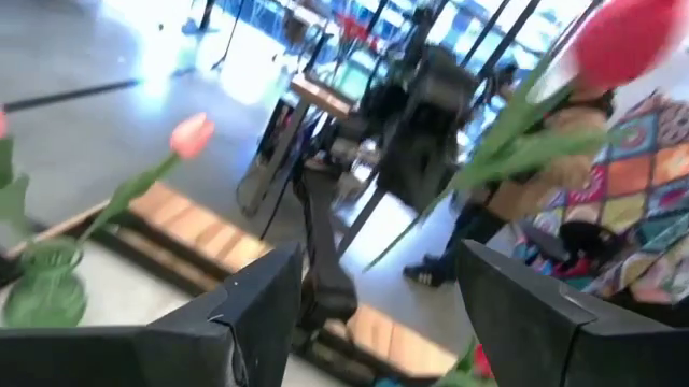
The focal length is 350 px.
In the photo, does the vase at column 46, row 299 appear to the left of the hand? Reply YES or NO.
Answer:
YES.
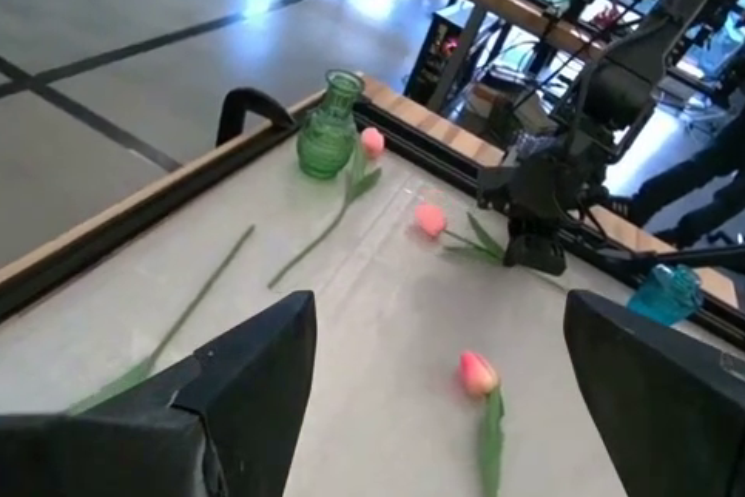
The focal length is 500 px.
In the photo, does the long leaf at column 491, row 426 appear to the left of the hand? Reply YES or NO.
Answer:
NO.
